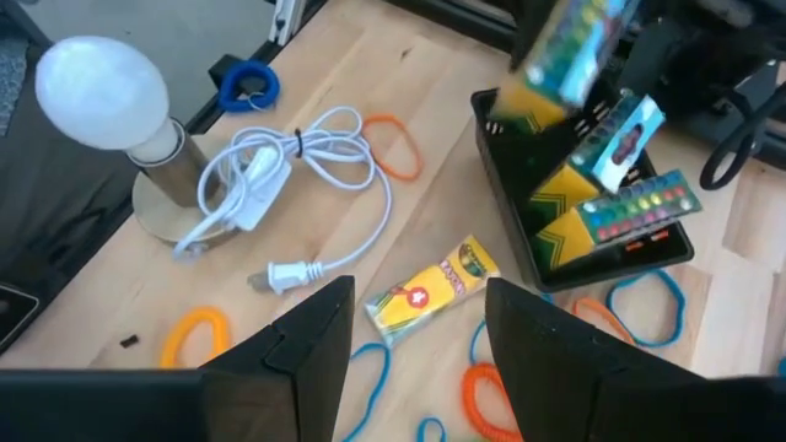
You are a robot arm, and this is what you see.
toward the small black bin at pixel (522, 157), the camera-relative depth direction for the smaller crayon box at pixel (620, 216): farther
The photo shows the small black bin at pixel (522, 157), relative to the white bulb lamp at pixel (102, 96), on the right.
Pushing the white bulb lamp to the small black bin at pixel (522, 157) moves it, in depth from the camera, farther
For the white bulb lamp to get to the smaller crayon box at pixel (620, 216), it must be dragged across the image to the right.
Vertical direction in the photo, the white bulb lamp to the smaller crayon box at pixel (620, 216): down.
